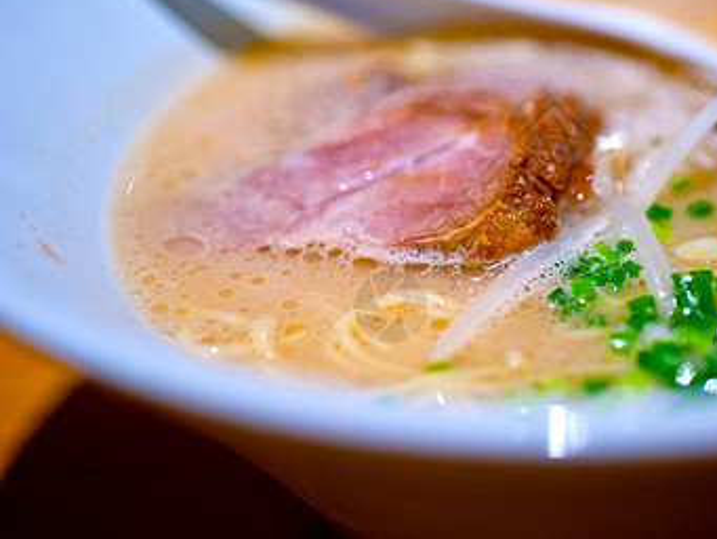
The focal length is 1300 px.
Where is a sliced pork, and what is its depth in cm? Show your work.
Pixel: (427, 175)
Endpoints: (217, 213), (591, 142)
Apparent span = √((591 - 217)² + (213 - 142)²) = 381 px
Physical span ≈ 7.5 cm
Distance = focal length · physical span / apparent span = 1300 · 7.5 / 381 = 25.6 cm
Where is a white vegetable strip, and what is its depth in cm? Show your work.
Pixel: (511, 287)
Endpoints: (429, 356), (604, 217)
Apparent span = √((604 - 429)² + (356 - 217)²) = 223 px
Physical span ≈ 4.0 cm
Distance = focal length · physical span / apparent span = 1300 · 4.0 / 223 = 23.3 cm
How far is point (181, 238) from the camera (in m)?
0.250
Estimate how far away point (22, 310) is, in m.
0.176
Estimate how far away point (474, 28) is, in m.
0.320
